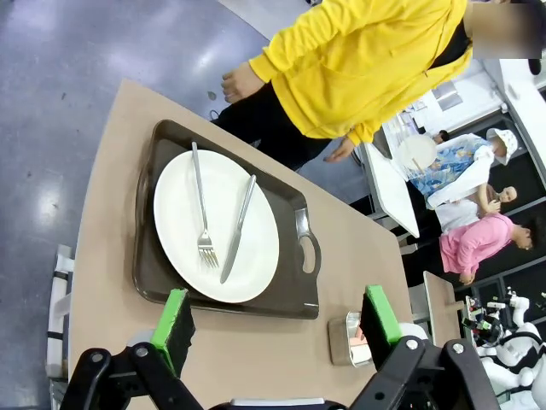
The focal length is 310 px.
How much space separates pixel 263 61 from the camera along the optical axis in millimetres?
645

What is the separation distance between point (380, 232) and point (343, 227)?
31.2cm

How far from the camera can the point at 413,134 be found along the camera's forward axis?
1973 mm

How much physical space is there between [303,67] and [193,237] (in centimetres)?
57.9

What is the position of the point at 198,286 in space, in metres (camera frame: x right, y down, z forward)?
(-0.101, 0.105, 0.406)

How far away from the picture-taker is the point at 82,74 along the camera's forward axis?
46.64 inches

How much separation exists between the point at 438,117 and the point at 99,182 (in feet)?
13.97

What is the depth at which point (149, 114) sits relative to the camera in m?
0.47

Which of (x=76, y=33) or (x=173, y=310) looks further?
(x=76, y=33)

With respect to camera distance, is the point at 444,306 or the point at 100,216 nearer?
the point at 100,216

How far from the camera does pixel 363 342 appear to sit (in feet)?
2.18

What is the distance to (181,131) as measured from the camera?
0.49 meters

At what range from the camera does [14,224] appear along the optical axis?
0.81m

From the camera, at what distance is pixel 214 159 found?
523mm

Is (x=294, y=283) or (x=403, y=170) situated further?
(x=403, y=170)

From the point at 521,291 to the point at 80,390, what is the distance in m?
4.32

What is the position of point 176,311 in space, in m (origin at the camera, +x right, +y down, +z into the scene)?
(-0.039, 0.042, 0.119)
